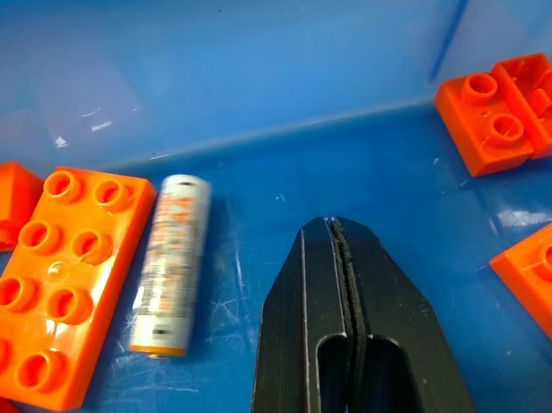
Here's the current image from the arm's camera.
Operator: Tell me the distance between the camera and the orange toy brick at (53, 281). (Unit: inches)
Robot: about 3.8 in
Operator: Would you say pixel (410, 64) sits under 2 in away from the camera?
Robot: no
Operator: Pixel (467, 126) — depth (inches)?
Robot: about 4.3 in
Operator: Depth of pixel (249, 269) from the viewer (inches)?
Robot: about 4.2 in
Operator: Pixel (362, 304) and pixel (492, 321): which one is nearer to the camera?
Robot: pixel (362, 304)
